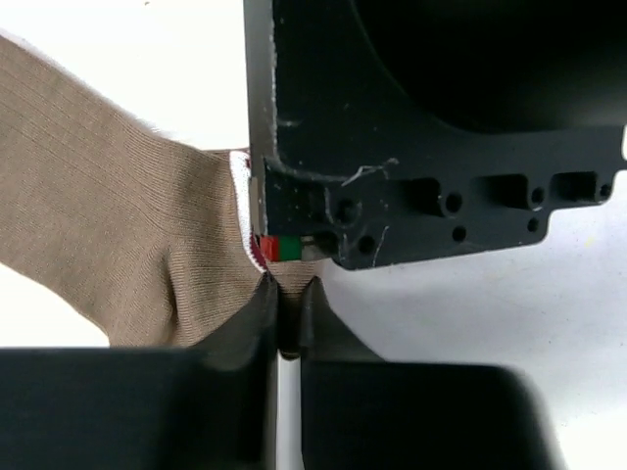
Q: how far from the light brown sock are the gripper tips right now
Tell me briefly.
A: 3.2 inches, roughly.
